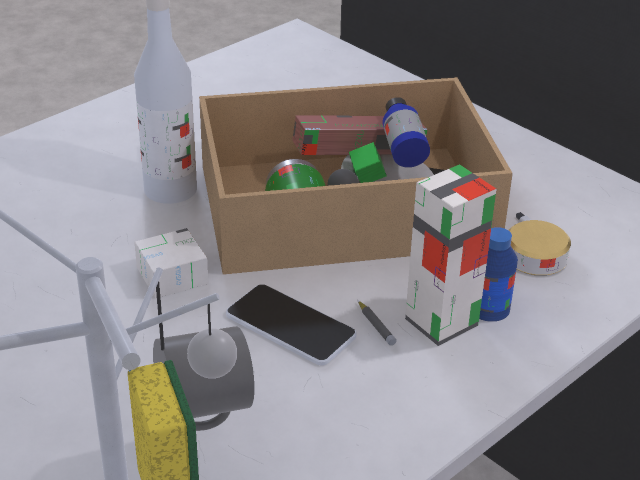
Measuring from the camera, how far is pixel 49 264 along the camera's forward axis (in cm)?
150.3

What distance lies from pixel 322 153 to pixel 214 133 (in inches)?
6.69

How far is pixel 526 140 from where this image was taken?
1.78 metres

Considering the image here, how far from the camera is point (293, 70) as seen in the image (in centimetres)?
194.7

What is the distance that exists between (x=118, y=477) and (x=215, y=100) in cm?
70.9

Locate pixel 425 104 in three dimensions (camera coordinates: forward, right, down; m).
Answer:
(1.695, 0.156, -0.200)

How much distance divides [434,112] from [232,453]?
68.1cm

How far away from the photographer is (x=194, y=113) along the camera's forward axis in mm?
1824

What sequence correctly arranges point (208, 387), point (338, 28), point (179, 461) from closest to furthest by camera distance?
point (179, 461), point (208, 387), point (338, 28)

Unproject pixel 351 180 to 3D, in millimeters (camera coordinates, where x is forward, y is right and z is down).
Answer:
(1538, 42, -80)

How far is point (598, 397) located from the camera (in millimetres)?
2118

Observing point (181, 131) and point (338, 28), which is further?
point (338, 28)

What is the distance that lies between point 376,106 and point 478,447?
59.9 centimetres

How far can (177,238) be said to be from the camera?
4.862 ft

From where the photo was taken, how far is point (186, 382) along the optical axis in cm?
112.7

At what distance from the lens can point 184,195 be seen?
1.62 m

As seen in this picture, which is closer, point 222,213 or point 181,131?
point 222,213

